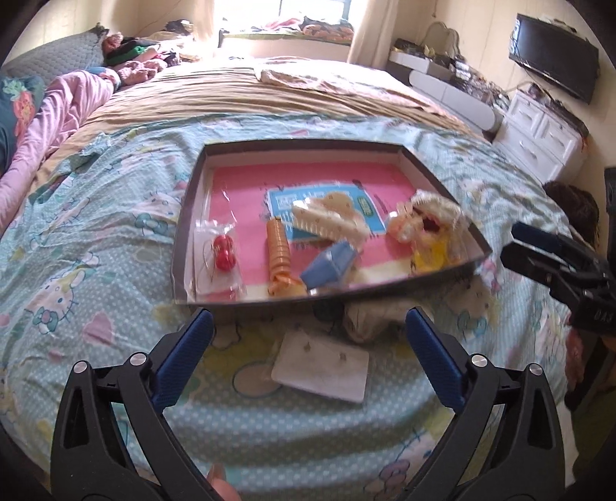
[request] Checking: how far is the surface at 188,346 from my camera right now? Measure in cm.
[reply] 7.9 centimetres.
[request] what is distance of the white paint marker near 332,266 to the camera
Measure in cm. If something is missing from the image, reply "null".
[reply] null
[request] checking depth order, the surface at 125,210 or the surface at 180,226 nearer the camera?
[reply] The surface at 180,226.
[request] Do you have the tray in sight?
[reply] Yes.
